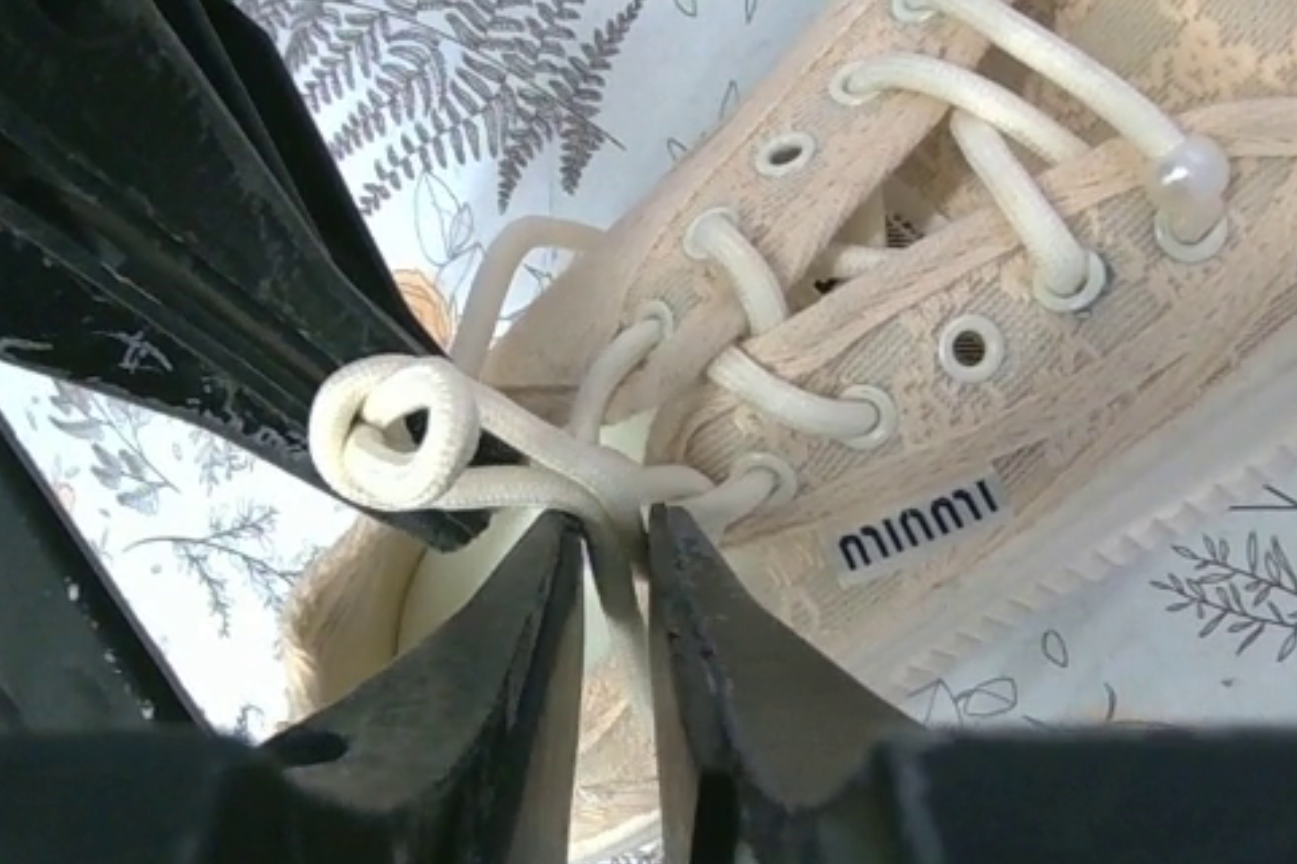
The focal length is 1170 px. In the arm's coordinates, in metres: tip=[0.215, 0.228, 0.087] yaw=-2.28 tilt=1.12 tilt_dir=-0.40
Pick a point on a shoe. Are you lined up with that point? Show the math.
Shoe: at (1182, 135)
Going straight down, the gripper lands at: (613, 533)
Error right in the picture ≈ 0.067 m
Error up in the picture ≈ 0.047 m
Picture right, in the arm's axes = (cos(yaw), sin(yaw)) = (cos(-2.28), sin(-2.28)) = (-0.651, -0.759)
Picture up, in the arm's axes = (-sin(yaw), cos(yaw)) = (0.759, -0.651)
Move = error right · picture right + error up · picture up = 0.067 · (-0.651, -0.759) + 0.047 · (0.759, -0.651) = (-0.008, -0.081) m
New position = tip + move = (0.215, 0.228) + (-0.008, -0.081) = (0.207, 0.147) m
Distance to move = √((-0.008)² + (-0.081)²) = 0.081 m
Lined up (within 0.02 m)? 0.081 ≥ 0.02, so no
